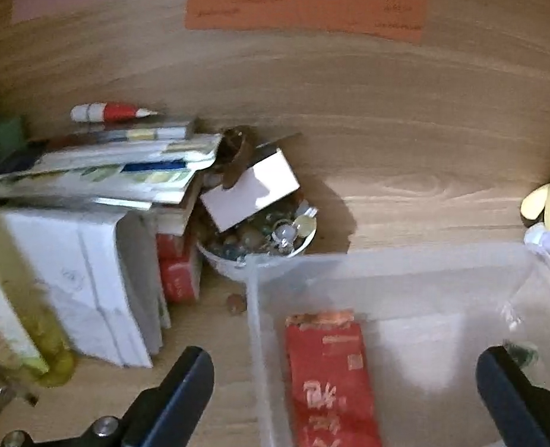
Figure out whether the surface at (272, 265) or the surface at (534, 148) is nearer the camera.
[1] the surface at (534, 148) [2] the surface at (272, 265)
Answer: [2] the surface at (272, 265)
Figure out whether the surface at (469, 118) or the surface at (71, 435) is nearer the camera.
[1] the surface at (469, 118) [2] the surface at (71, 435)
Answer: [2] the surface at (71, 435)
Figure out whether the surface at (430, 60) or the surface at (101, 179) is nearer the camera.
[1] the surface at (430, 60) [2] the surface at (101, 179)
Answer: [2] the surface at (101, 179)
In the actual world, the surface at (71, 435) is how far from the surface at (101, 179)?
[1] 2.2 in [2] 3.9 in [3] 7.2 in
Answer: [3] 7.2 in
